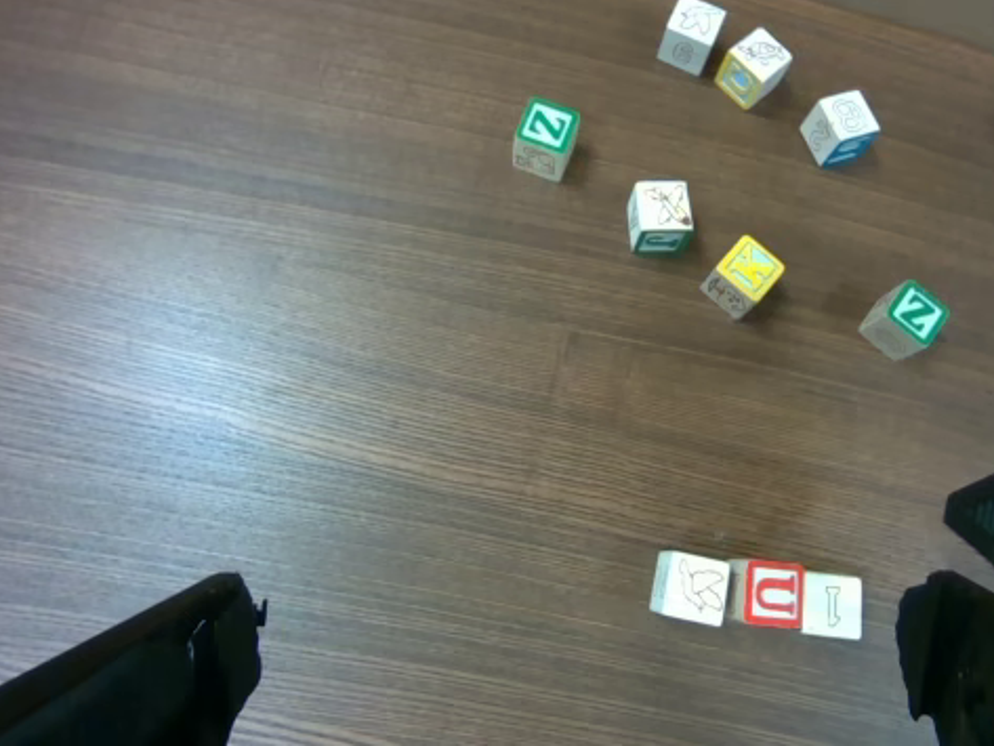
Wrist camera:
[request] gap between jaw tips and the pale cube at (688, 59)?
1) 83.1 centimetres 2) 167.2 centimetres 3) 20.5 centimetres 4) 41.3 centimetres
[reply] 4)
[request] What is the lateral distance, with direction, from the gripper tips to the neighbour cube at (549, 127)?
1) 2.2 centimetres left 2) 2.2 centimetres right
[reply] 1)
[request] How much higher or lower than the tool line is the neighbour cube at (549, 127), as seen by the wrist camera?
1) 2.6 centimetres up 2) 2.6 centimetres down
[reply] 1)
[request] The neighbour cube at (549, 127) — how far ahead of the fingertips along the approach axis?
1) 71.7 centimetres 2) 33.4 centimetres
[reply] 2)
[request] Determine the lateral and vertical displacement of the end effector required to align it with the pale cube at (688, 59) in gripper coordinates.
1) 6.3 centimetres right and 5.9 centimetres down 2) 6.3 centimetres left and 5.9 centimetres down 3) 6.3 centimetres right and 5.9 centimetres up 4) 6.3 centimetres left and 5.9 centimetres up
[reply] 3)
